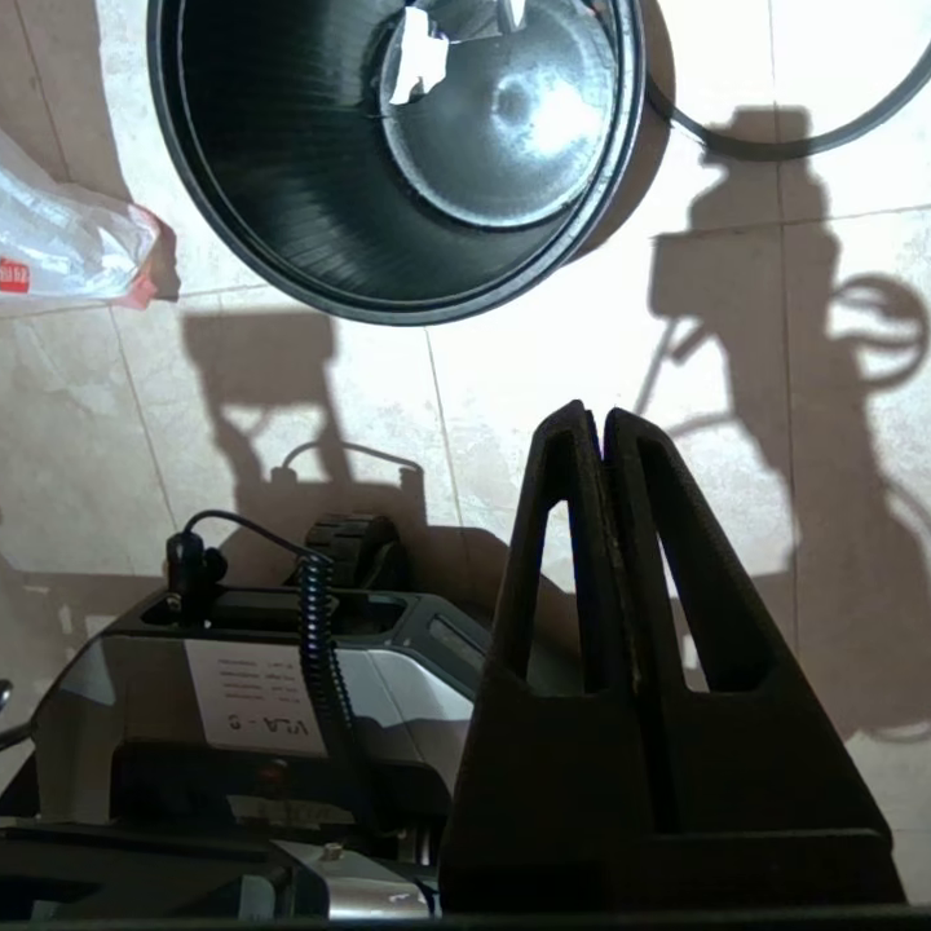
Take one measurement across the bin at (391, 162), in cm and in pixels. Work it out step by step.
True span ≈ 24.3 cm
Edges: (175, 162), (629, 162)
Apparent span = 629 - 175 = 454 px
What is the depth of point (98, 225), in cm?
69.9
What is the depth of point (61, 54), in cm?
71.4
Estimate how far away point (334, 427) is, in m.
0.793
